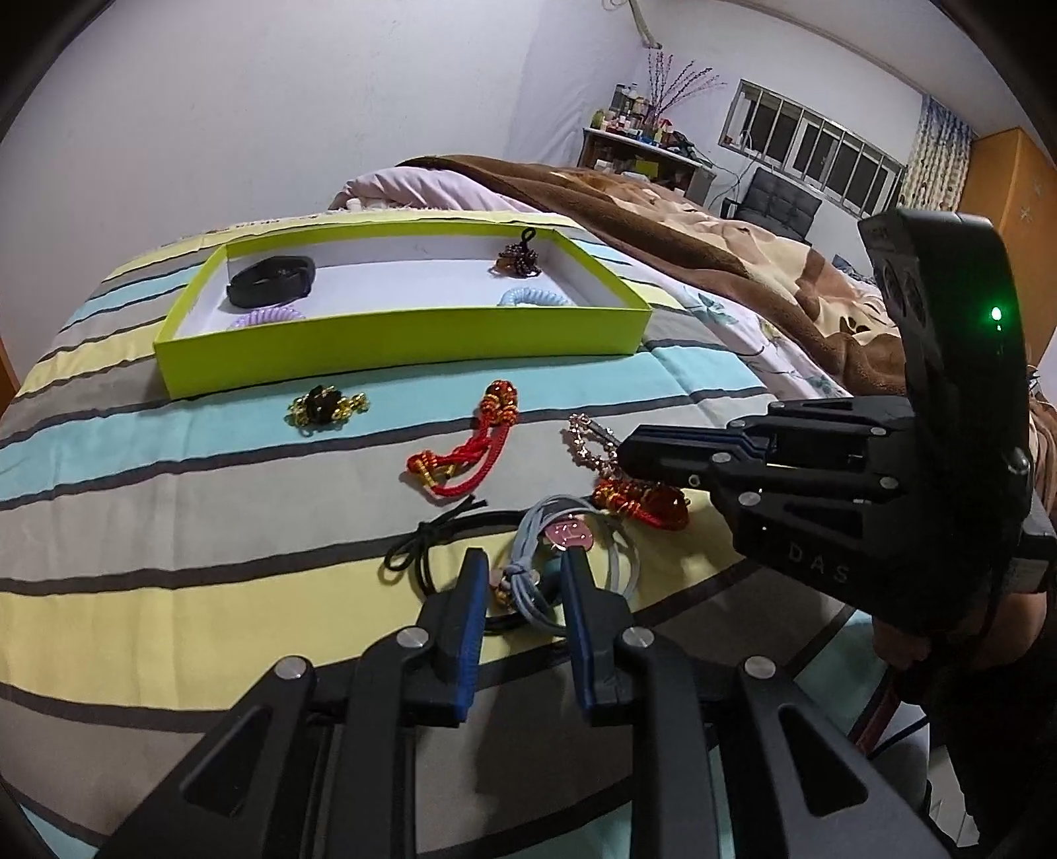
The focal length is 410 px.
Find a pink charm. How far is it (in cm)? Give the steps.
Position in the image: (572, 532)
Edge pixels: (544, 530), (592, 533)
Span in pixels = √((592 - 544)² + (533 - 530)²) = 48 px
Actual span ≈ 1.8 cm
Distance = focal length × actual span / span in pixels = 410 × 1.8 / 48 = 15.4 cm
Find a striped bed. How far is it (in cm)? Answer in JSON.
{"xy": [199, 529], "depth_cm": 11.4}
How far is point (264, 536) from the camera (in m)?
0.121
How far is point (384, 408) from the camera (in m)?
0.175
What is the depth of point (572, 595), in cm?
9.3
